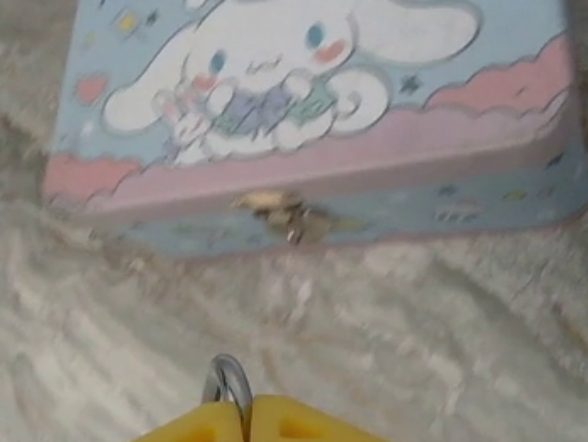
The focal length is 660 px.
**Question:** Does pixel x=171, y=342 or pixel x=500, y=344 sit farther from the camera?
1: pixel x=500, y=344
2: pixel x=171, y=342
**Answer:** 2

**Question:** Determine whether pixel x=456, y=210 is positioned at a distance of less than 400 millimetres from the camera.
1: Yes
2: No
**Answer:** 1

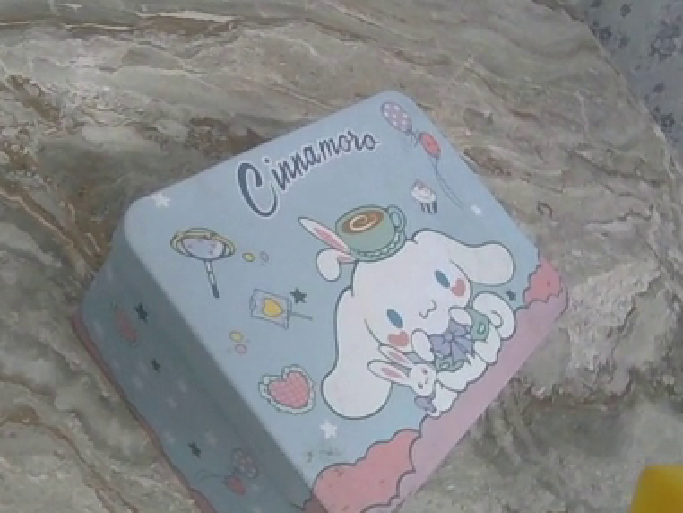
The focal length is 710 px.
**Question:** Does pixel x=97, y=443 or pixel x=198, y=60 sit farther from the camera?
1: pixel x=198, y=60
2: pixel x=97, y=443
**Answer:** 1

**Question:** Determine whether pixel x=463, y=321 is positioned at a distance of less than 210 millimetres from the camera.
1: No
2: Yes
**Answer:** 1

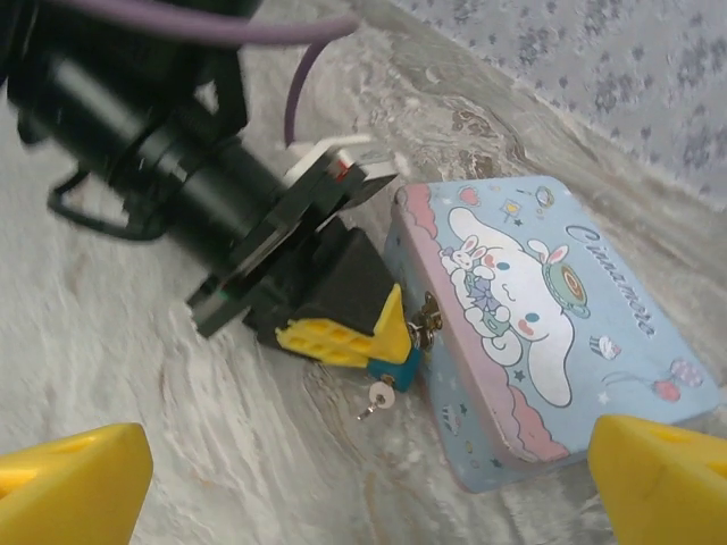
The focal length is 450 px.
**Question:** Does the key seen at x=376, y=395 or pixel x=15, y=141 sit farther from the camera?
1: pixel x=15, y=141
2: the key seen at x=376, y=395
**Answer:** 1

**Question:** Determine whether pixel x=377, y=366 is positioned at a distance of less than 100 millimetres from the camera.
1: Yes
2: No
**Answer:** 2

